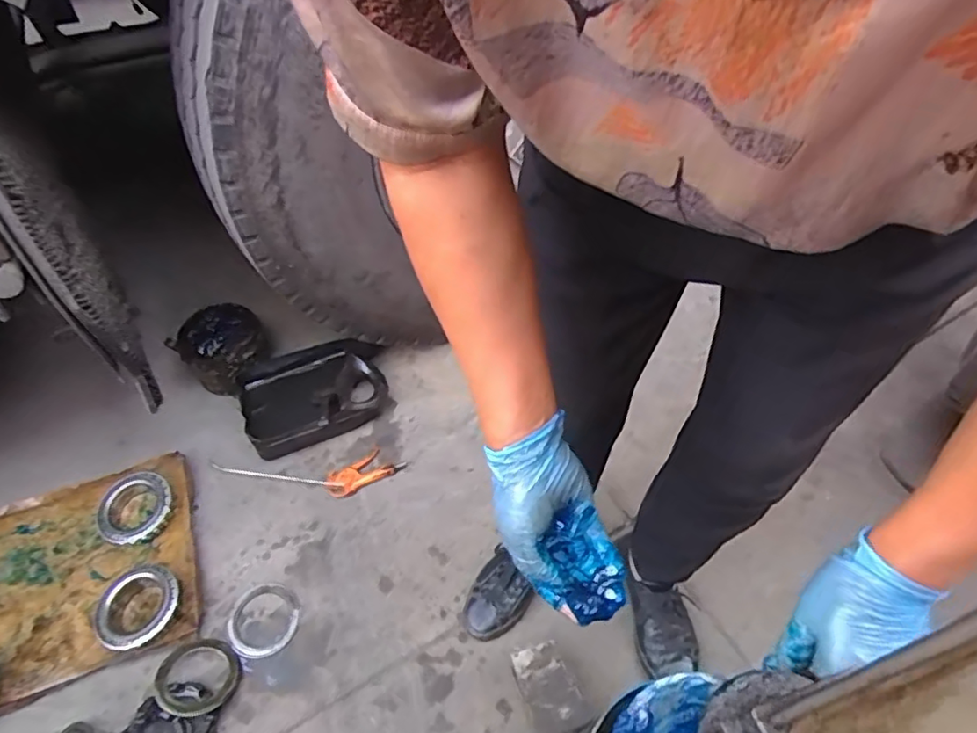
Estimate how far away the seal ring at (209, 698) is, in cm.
95.2
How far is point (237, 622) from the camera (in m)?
1.014
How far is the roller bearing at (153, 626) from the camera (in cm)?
102.4
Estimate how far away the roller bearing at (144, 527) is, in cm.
115.6
